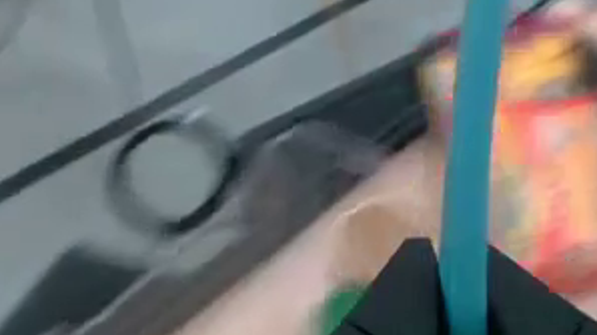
Along the camera's viewing axis, the spot at <165, 51> is 2.2 m out.
The z-distance from the camera to the spot at <217, 95> is 2.0 m.
Out of the long teal utensil seen at <489, 41> and the spot at <267, 105>, closest to the camera is the long teal utensil seen at <489, 41>.
Comparing the spot at <397, 125> with the spot at <261, 57>, the object at greater depth is the spot at <261, 57>.
Measured from the camera, the spot at <583, 61> is 0.7 m away.
The distance separating the spot at <397, 125> and the long teal utensil seen at <489, 41> is roughly 0.5 m.
